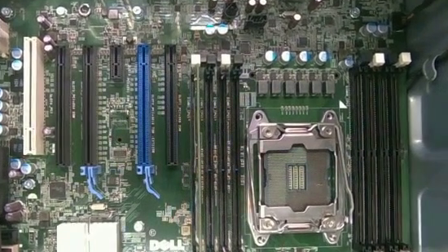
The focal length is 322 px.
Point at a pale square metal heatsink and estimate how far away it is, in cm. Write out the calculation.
Location: (88, 251)
Endpoints: (57, 251), (118, 251)
Size in the image = 118 - 57 = 61 px
Real size: about 4.5 cm
Distance from the camera = focal length * real size / size in the image = 322 * 4.5 / 61 = 23.8 cm
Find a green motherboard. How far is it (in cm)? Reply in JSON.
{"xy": [122, 126], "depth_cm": 24.8}
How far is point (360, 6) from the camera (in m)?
0.255
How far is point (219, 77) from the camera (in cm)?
24.7
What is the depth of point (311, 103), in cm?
25.1
